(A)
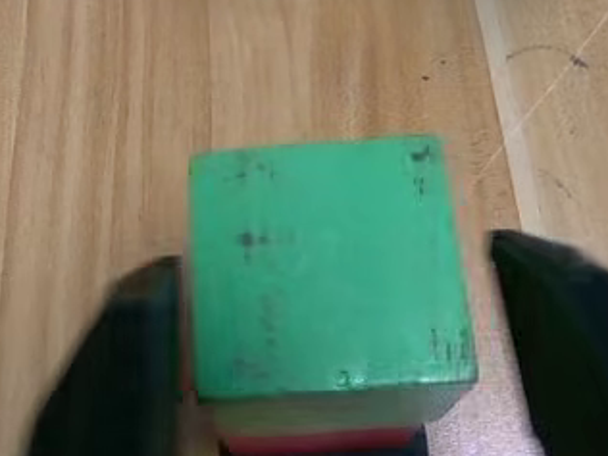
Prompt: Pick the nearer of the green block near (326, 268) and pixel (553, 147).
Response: The green block near (326, 268).

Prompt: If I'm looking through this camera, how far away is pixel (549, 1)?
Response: 23.7 centimeters.

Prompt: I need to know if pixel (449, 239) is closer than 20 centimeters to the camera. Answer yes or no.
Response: Yes.

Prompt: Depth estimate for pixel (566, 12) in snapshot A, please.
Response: 23.5 centimeters.

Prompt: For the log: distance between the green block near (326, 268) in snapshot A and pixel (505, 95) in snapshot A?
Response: 12.5 centimeters.

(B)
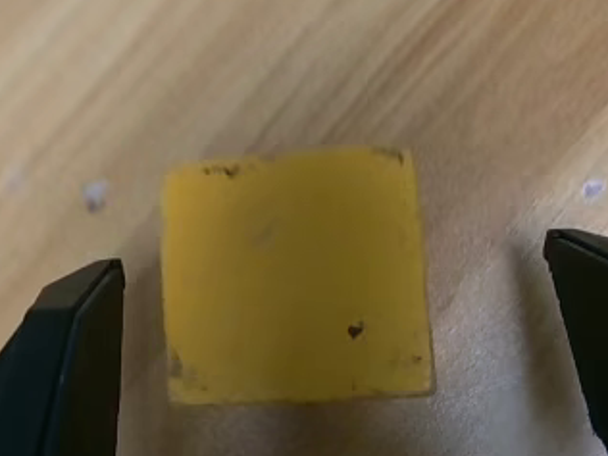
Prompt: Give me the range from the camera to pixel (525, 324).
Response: 15.1 centimeters.

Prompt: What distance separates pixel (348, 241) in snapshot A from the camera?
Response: 12.2 centimeters.

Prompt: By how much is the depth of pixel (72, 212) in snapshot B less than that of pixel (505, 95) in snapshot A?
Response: 6.1 centimeters.

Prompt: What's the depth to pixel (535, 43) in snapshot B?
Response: 16.5 centimeters.

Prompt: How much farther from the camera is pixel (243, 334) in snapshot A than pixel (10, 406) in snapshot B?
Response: 3.3 centimeters.

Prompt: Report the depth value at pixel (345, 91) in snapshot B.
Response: 16.8 centimeters.

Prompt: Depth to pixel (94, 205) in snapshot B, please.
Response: 16.2 centimeters.

